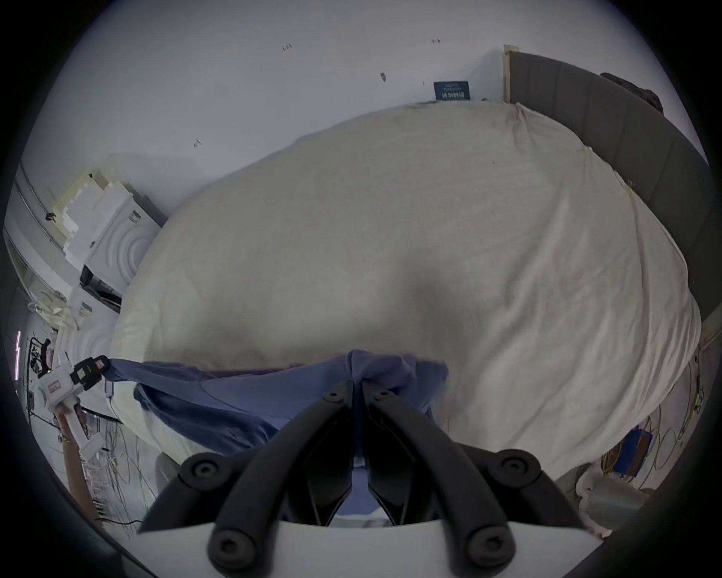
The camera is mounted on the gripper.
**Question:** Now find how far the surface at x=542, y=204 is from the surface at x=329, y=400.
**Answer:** The real-world distance between the surface at x=329, y=400 and the surface at x=542, y=204 is approximately 44.5 cm.

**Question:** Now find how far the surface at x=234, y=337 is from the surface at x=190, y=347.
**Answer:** The real-world distance between the surface at x=190, y=347 and the surface at x=234, y=337 is approximately 14.0 cm.

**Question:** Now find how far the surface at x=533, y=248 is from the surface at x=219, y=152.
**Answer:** The real-world distance between the surface at x=219, y=152 and the surface at x=533, y=248 is approximately 132.3 cm.

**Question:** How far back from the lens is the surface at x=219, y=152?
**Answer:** Along the camera's viewing axis, the surface at x=219, y=152 is 80.8 cm out.

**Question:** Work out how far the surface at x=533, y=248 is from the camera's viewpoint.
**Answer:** The surface at x=533, y=248 lies at roughly 25.3 cm from the camera.

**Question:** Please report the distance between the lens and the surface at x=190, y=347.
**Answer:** The surface at x=190, y=347 appears at a camera distance of 33.9 cm.

